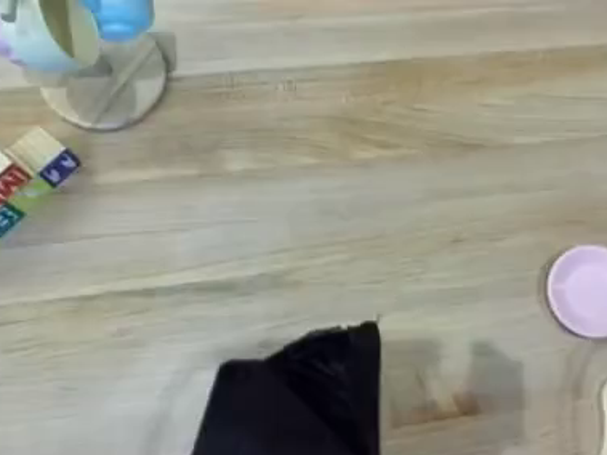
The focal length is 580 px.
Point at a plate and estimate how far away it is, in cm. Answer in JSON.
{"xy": [590, 289], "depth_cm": 40.0}
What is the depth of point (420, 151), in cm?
41.1
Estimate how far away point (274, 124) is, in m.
0.400
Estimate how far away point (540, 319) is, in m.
0.392
